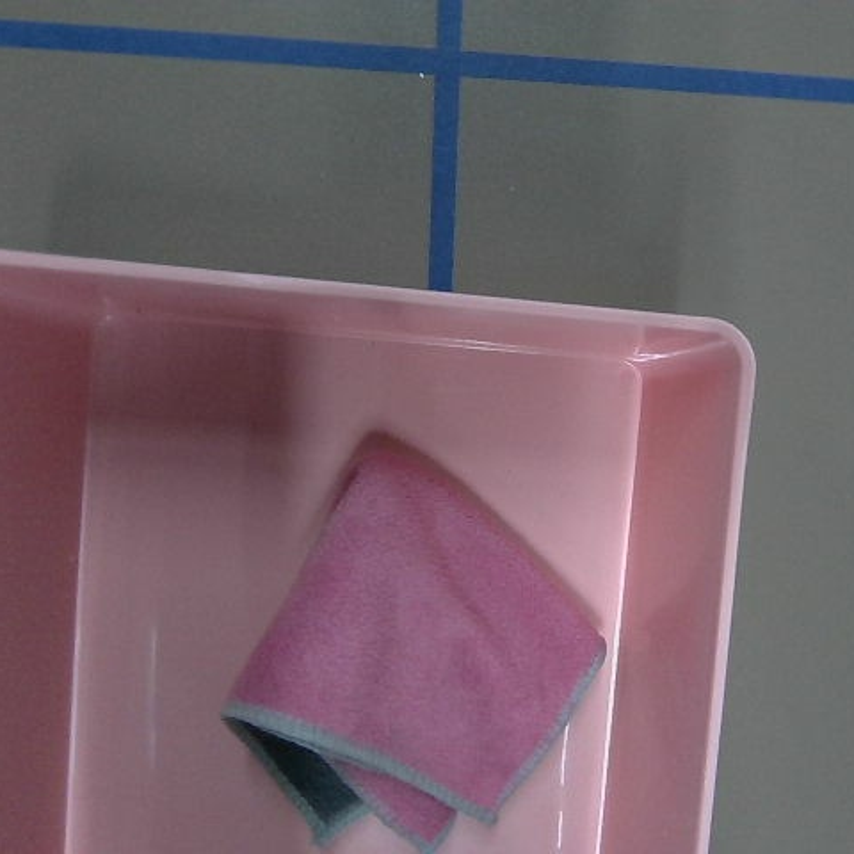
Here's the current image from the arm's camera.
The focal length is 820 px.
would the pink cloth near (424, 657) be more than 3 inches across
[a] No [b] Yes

b

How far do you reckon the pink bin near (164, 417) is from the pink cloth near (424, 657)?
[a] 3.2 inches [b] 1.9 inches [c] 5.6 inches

c

